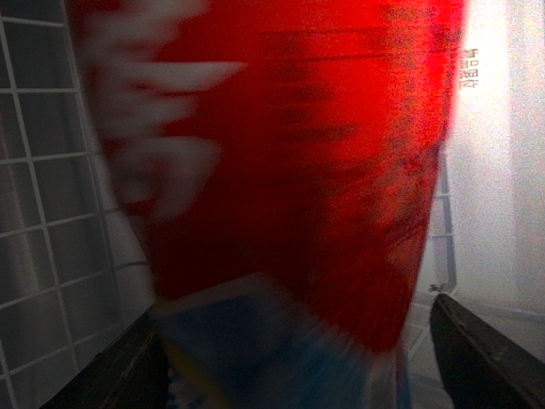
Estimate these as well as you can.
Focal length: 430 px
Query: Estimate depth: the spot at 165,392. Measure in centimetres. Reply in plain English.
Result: 7.9 centimeters.
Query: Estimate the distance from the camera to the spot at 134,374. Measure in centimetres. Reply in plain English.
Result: The depth is 7.4 centimeters.
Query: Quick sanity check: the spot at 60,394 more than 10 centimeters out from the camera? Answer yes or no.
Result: no
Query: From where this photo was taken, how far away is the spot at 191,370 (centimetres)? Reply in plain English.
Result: I'd say 7.9 centimeters.
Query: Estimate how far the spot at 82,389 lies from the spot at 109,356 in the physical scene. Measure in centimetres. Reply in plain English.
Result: Close to 0.7 centimeters.
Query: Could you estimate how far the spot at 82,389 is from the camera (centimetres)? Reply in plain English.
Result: 6.9 centimeters or so.
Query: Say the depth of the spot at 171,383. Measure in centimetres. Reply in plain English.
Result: I'd say 8.1 centimeters.
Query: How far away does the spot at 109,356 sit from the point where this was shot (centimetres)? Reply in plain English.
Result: Close to 7.5 centimeters.
